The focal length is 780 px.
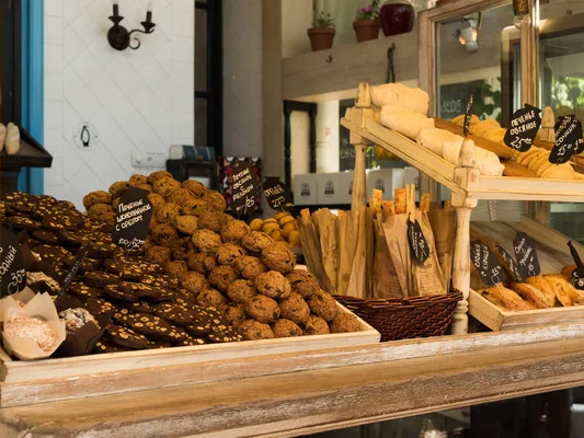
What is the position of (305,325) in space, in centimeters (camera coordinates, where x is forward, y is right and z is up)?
(166, 3, -23)

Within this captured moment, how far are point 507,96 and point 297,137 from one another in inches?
146

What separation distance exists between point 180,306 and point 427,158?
89 centimetres

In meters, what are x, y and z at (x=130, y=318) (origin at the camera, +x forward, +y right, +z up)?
(1.43, -0.30, -0.18)

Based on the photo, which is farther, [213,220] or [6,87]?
[6,87]

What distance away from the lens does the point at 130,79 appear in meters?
5.29

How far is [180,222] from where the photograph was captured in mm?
1930

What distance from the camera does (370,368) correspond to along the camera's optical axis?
5.13ft

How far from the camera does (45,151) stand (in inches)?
172

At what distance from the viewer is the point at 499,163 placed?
83.1 inches

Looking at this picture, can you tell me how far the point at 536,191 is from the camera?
82.9 inches

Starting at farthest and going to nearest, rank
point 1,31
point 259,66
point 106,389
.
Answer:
point 259,66 > point 1,31 > point 106,389

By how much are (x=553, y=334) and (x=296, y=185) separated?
185 inches

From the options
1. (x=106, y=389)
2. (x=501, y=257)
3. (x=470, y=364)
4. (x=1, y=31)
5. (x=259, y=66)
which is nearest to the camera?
(x=106, y=389)

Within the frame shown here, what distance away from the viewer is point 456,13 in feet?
10.3

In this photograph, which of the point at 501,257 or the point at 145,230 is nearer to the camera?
the point at 145,230

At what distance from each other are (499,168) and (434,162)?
175 mm

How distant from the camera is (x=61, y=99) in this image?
16.3 ft

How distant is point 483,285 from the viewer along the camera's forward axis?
220 centimetres

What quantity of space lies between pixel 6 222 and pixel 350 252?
86cm

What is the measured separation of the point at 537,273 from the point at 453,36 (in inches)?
56.0

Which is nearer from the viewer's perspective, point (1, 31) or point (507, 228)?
point (507, 228)

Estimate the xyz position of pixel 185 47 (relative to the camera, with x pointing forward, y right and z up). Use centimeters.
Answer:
(556, -76, 122)
